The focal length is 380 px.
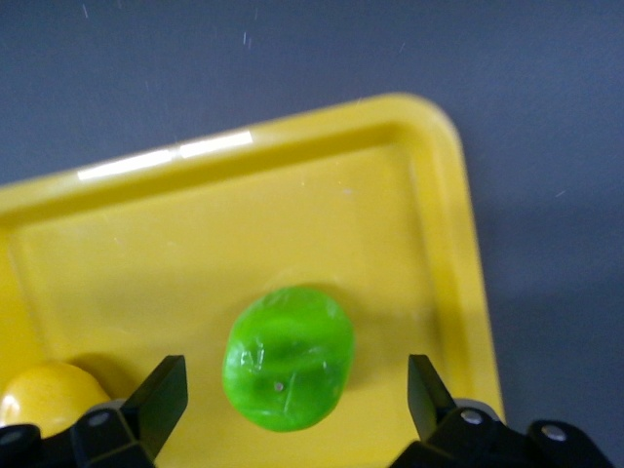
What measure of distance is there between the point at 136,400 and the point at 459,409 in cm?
9.9

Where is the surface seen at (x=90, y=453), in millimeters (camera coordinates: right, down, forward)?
(-54, 53, 91)

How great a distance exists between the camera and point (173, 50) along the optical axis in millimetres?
231

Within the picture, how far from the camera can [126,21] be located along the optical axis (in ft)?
0.757

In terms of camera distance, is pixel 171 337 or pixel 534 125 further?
pixel 171 337

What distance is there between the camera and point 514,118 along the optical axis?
8.74 inches

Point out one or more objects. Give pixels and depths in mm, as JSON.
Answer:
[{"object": "apple", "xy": [288, 358], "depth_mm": 186}, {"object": "tray", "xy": [292, 224], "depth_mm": 241}, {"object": "potato", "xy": [48, 395], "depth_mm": 216}]

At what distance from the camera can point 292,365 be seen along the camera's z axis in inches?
7.31

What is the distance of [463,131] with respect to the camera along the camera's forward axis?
0.739 feet

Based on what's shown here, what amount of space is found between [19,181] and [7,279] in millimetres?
68

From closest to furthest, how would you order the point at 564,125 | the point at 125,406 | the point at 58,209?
the point at 125,406 < the point at 564,125 < the point at 58,209

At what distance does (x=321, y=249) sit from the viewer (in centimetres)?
24.2

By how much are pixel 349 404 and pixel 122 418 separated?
0.590 ft

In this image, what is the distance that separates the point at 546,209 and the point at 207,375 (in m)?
0.247

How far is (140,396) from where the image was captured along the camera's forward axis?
0.391 ft

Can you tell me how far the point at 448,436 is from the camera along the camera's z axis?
0.097 meters

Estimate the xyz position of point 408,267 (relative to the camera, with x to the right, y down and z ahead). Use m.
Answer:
(0.059, 0.020, 0.238)

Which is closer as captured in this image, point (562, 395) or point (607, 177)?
point (607, 177)
